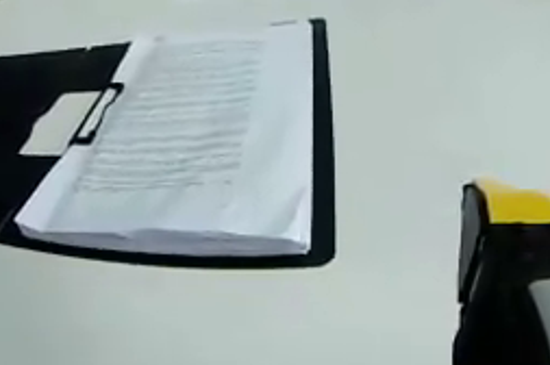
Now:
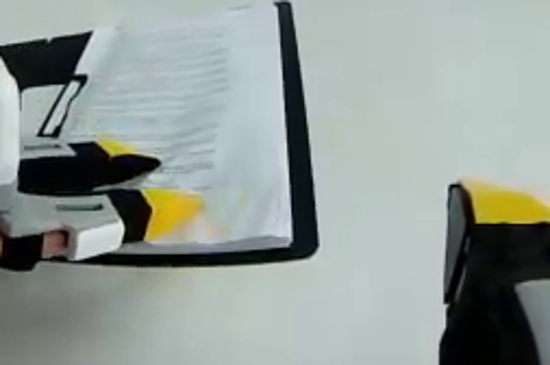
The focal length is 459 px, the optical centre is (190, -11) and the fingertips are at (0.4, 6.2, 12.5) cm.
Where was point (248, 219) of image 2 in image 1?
[269, 226]
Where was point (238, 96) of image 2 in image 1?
[267, 107]
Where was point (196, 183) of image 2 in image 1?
[221, 187]
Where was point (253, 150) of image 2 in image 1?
[278, 159]
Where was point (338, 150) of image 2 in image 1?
[361, 164]
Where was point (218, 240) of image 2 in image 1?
[239, 244]
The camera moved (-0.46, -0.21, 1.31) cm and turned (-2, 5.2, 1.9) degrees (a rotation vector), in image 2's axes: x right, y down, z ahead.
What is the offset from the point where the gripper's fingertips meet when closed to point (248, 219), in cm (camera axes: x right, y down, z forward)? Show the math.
In image 1: (269, 226)
Lens distortion: too large to triangulate
Depth ≈ 24.9 cm
Right of the camera ≈ 3.5 cm
Down from the camera ≈ 13.8 cm
From the fingertips = (right, down, depth) − fingertips = (3.5, 13.8, 24.9) − (0.4, 6.2, 12.5) = (3.1, 7.6, 12.4) cm
Between the fingers? no
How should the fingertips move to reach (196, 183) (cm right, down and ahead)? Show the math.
In image 1: (221, 187)
Lens distortion: too large to triangulate
Depth ≈ 28.7 cm
Right of the camera ≈ 0.4 cm
Down from the camera ≈ 12.9 cm
From the fingertips = (right, down, depth) − fingertips = (0.4, 12.9, 28.7) − (0.4, 6.2, 12.5) = (0.0, 6.7, 16.2) cm
Between the fingers? no
